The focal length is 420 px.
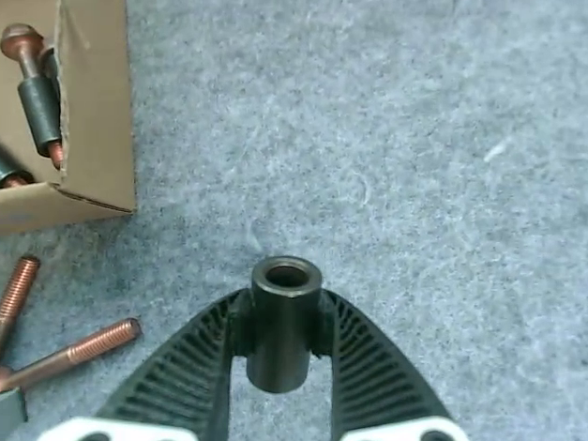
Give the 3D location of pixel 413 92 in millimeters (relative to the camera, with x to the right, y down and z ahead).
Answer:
(51, -55, 179)

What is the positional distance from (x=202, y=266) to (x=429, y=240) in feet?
0.32

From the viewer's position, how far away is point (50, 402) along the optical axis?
19.4cm

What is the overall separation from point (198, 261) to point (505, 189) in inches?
5.18

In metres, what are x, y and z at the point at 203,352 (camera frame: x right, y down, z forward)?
(-0.020, 0.030, 0.096)

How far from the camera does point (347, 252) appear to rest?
0.17 meters

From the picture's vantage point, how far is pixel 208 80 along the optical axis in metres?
0.20

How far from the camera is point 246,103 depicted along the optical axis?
0.639ft

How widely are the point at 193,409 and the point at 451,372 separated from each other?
0.376ft

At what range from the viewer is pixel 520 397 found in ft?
0.51

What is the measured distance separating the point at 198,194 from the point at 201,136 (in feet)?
0.09

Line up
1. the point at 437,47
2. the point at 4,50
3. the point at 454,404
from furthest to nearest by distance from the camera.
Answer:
the point at 4,50
the point at 437,47
the point at 454,404

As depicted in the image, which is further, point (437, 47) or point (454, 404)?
point (437, 47)

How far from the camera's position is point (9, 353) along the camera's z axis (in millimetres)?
202

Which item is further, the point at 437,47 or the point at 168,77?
the point at 168,77

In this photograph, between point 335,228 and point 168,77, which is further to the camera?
point 168,77

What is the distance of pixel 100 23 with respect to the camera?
18.8cm

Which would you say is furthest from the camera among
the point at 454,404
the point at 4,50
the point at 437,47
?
the point at 4,50

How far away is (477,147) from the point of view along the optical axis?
0.559ft

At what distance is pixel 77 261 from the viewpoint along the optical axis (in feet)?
0.66

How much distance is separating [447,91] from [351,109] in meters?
0.04

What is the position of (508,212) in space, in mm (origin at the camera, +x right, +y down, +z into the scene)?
(84, -3, 165)

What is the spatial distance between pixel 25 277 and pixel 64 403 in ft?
0.20
